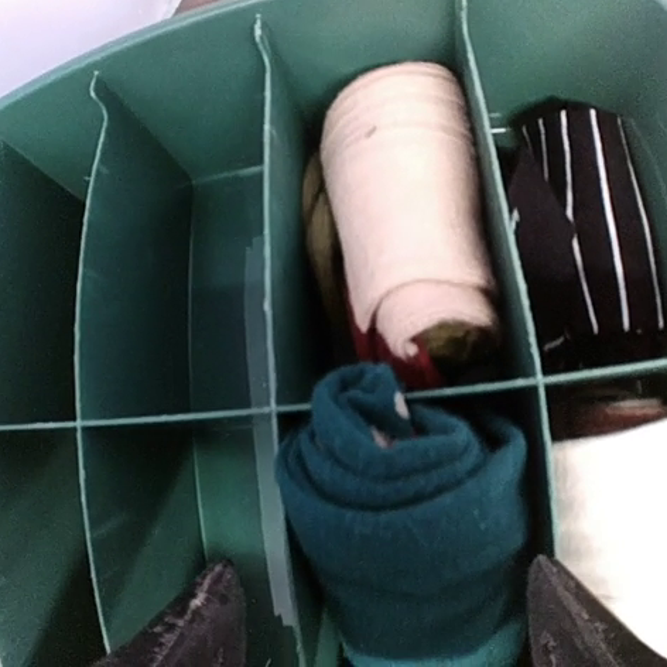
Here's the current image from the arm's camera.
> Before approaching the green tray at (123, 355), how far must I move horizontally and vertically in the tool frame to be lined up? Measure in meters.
left: 0.084; up: 0.026
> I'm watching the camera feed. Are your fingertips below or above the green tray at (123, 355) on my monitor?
below
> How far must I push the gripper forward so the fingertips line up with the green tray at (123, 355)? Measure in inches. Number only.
2.2
